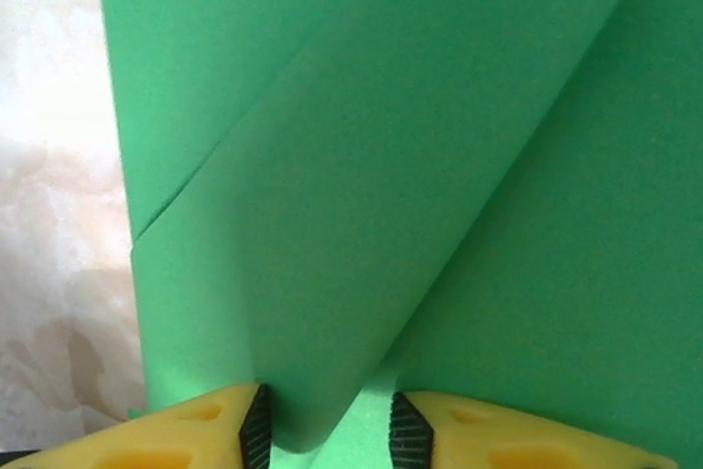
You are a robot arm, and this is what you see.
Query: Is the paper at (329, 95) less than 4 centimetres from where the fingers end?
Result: no
